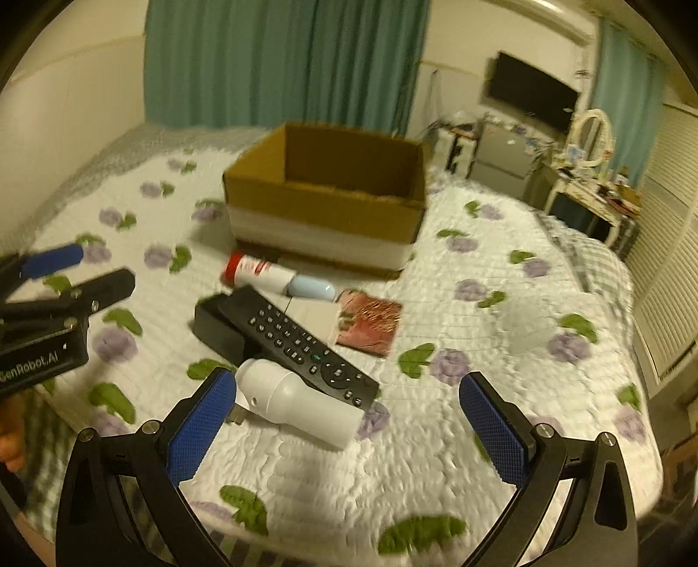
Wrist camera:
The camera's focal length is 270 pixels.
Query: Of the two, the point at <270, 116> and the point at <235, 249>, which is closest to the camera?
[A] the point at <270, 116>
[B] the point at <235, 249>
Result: [B] the point at <235, 249>
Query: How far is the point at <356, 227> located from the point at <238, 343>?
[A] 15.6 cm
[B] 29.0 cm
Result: [A] 15.6 cm
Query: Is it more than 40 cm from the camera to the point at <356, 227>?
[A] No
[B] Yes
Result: [A] No
